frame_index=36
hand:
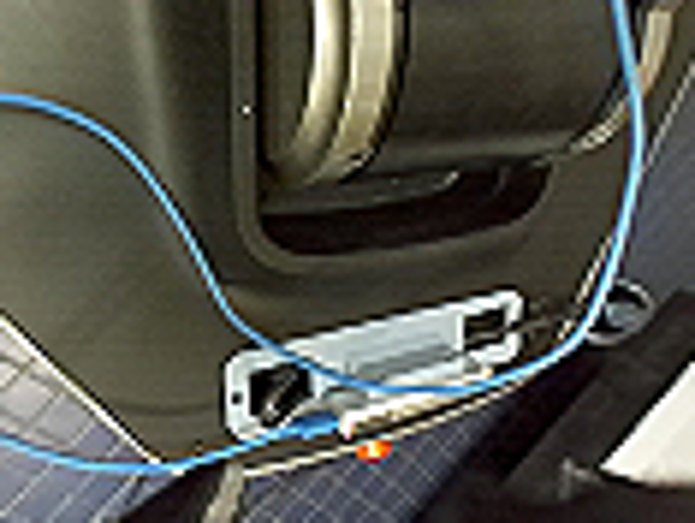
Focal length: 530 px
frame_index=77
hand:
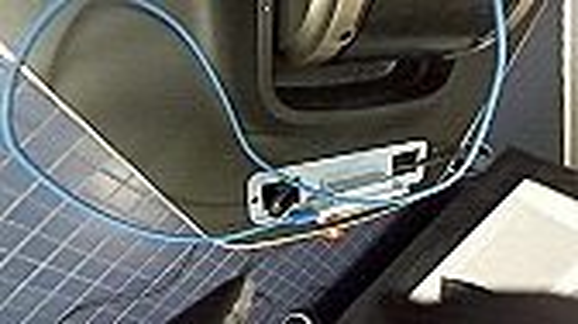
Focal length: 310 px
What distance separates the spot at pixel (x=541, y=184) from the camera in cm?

74.8

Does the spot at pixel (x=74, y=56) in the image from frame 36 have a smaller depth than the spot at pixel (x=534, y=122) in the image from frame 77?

yes

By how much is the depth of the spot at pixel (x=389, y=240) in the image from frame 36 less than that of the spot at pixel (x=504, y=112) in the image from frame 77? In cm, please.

75.1

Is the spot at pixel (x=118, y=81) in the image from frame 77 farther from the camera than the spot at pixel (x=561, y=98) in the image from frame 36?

no

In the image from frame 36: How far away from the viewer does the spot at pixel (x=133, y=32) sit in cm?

22.7

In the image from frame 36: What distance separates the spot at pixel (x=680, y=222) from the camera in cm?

117.3

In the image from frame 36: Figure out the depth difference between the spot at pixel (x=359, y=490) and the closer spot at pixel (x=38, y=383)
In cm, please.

35.9

